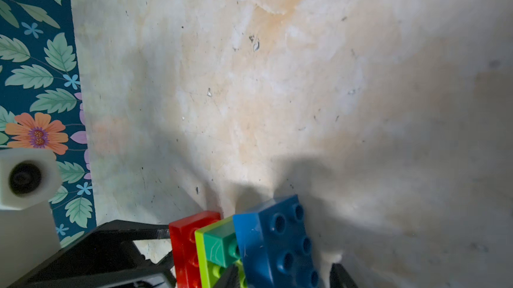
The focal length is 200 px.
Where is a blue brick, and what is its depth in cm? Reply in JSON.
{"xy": [274, 243], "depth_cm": 9.0}
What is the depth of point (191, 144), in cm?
17.6
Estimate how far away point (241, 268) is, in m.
0.109
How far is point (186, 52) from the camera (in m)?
0.167
